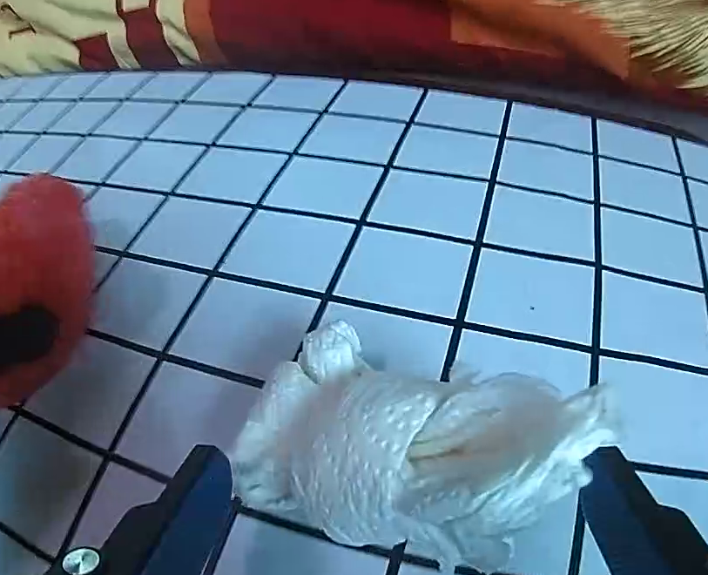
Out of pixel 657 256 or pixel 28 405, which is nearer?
pixel 28 405

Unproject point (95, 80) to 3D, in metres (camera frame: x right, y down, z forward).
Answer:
(-0.188, -0.149, 0.333)

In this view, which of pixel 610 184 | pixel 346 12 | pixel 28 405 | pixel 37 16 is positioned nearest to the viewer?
pixel 28 405

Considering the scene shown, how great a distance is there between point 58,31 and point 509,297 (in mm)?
416

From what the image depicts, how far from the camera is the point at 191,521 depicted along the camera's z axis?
0.287 ft

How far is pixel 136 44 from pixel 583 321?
35.7 cm

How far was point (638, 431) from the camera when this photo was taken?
0.138m

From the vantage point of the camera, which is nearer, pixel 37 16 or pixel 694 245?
pixel 694 245

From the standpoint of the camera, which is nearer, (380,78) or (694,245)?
(694,245)

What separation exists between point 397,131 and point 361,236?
0.244ft

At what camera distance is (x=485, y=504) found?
0.100m

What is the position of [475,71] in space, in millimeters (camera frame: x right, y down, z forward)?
(68, -126, 287)

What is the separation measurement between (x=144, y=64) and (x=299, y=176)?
0.219 metres

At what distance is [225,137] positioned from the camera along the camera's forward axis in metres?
0.258

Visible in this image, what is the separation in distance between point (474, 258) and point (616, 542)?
0.399 feet

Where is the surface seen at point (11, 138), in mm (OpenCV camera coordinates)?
(-230, -100, 294)

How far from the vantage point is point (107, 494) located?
13.9cm

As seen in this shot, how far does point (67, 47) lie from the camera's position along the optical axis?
0.369 m

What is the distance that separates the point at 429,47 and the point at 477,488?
262mm

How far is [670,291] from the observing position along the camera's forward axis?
172 millimetres

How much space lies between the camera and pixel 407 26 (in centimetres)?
28.7

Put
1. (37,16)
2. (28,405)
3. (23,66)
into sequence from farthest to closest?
(23,66)
(37,16)
(28,405)

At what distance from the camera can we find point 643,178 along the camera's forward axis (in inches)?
8.56
